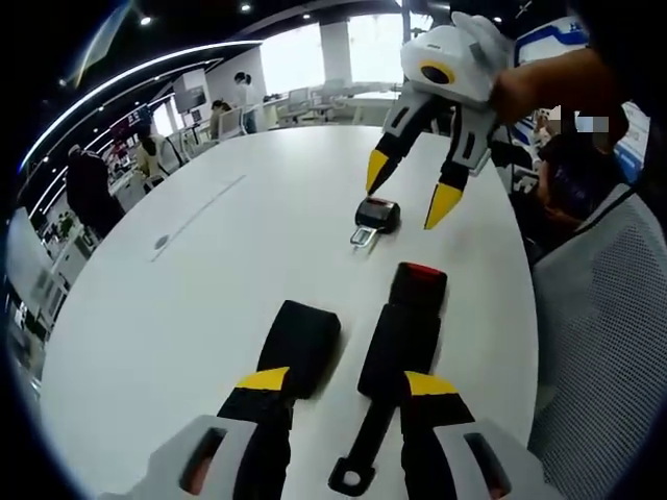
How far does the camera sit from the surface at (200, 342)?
The range from the camera to the surface at (200, 342) is 19.0cm.

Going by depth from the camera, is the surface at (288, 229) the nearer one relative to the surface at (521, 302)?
no

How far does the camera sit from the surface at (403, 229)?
Looking through the camera, the surface at (403, 229) is about 27.6cm away.

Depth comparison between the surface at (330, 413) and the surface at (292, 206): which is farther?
Looking at the surface at (330, 413) and the surface at (292, 206), the one further back is the surface at (292, 206).

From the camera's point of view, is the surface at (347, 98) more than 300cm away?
no

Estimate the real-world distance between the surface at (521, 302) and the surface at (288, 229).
Straight-line distance, the surface at (521, 302) to the surface at (288, 229): 31.0cm.

